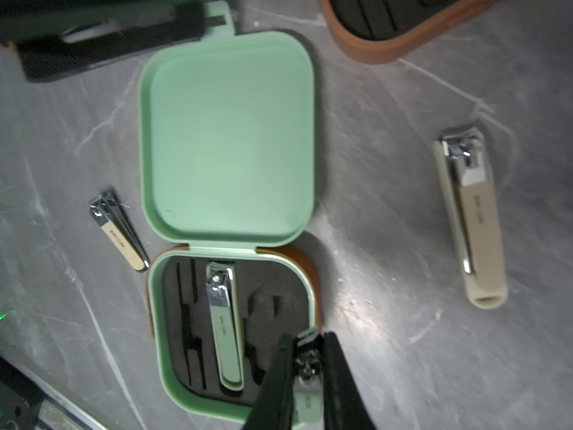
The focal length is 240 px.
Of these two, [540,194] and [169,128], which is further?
[169,128]

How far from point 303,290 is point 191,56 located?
0.142 metres

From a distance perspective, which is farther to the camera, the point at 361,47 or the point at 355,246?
the point at 355,246

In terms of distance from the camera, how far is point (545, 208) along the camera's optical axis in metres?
0.116

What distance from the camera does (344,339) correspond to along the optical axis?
0.152 m

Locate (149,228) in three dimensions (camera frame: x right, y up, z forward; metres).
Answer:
(-0.094, -0.009, 0.170)

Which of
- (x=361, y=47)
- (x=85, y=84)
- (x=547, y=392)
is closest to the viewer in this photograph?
(x=361, y=47)

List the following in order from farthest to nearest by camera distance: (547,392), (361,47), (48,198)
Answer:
(48,198)
(547,392)
(361,47)

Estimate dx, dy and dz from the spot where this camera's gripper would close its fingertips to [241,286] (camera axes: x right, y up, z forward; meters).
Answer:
(-0.031, 0.009, 0.053)

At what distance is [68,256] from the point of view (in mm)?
192

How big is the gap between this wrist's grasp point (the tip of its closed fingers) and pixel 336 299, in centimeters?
6.0

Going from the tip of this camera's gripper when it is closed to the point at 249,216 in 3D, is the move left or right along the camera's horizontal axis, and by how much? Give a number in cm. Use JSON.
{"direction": "left", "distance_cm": 2.6}

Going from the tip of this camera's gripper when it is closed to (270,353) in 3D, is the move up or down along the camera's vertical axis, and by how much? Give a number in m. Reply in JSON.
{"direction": "down", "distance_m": 0.031}

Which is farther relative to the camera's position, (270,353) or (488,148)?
(270,353)

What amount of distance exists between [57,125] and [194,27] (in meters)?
0.127

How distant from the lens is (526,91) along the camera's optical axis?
4.33 inches

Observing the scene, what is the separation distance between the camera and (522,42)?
0.107 metres

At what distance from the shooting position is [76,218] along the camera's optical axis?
0.604 ft

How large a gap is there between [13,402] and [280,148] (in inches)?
12.38

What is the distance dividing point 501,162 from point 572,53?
0.050m

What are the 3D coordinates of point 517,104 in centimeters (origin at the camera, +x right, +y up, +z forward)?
(11.1, 5.0, 11.2)

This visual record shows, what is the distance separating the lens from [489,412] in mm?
139

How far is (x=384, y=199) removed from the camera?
0.132 m

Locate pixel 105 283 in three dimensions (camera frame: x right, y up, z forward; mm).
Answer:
(-137, -49, 188)

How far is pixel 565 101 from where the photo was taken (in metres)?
0.107

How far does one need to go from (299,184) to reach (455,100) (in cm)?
8.8

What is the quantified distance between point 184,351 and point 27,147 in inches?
7.16
